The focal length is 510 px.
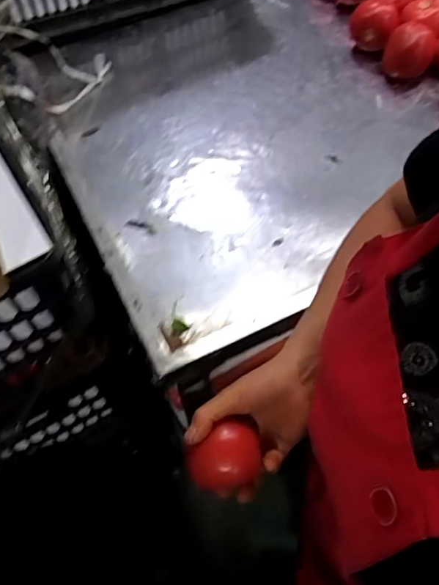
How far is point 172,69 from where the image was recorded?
991mm

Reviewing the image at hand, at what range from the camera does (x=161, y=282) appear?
0.61 m

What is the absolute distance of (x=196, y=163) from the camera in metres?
0.71

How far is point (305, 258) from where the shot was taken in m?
0.62

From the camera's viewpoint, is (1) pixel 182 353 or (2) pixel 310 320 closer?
(2) pixel 310 320

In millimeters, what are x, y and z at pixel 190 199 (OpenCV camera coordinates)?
(-39, -124, 682)

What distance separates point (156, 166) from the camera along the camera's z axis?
721 millimetres

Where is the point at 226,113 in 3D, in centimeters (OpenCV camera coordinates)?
(1.1, -26.6, 76.6)

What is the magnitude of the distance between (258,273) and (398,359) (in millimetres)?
330

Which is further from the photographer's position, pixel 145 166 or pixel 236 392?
pixel 145 166

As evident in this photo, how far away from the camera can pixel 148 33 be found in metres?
0.90

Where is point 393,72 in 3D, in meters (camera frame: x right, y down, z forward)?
(0.264, -0.335, 0.787)

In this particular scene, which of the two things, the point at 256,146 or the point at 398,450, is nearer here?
the point at 398,450

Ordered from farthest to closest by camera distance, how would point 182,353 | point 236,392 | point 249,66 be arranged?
point 249,66
point 182,353
point 236,392

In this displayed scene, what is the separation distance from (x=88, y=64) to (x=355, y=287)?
2.430ft

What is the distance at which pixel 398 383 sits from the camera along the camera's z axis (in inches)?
11.31

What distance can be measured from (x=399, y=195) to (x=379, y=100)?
378 millimetres

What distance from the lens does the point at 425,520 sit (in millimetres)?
246

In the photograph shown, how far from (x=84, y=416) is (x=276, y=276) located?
0.43 metres

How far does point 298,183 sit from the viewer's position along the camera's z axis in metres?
0.68

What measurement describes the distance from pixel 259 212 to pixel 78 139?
302 mm

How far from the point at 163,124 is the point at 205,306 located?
1.057 feet

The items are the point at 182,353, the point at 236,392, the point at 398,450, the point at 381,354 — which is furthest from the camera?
the point at 182,353
